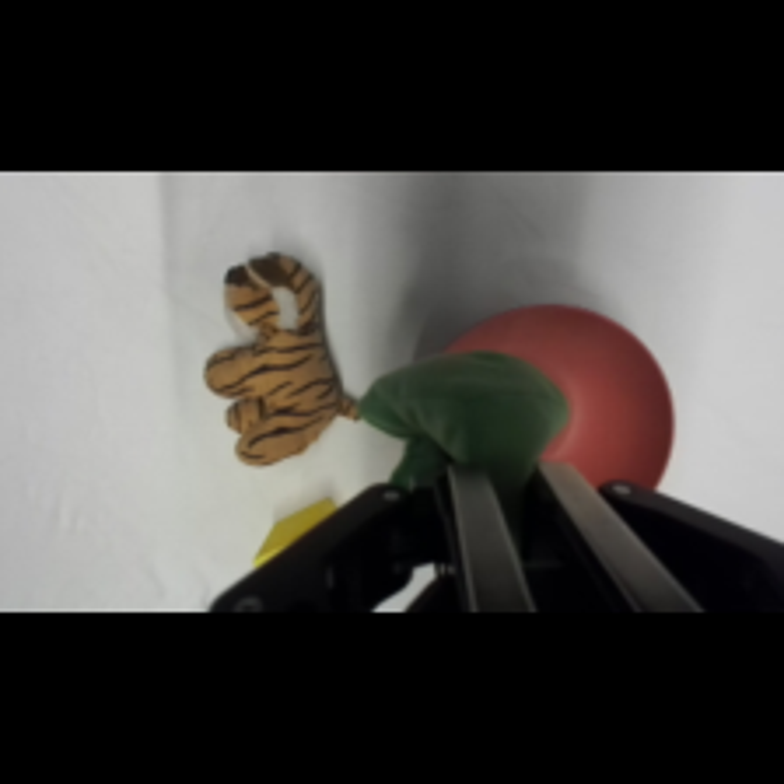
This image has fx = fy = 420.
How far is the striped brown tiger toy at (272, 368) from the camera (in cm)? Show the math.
Physical span ≈ 12.5 cm
Endpoints: (242, 264), (297, 452)
Apparent span = √((297 - 242)² + (452 - 264)²) = 196 px
Depth = focal length · physical span / apparent span = 420 · 12.5 / 196 = 26.8 cm
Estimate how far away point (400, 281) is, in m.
0.310
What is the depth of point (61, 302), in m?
0.319
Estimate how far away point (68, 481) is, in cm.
34.9
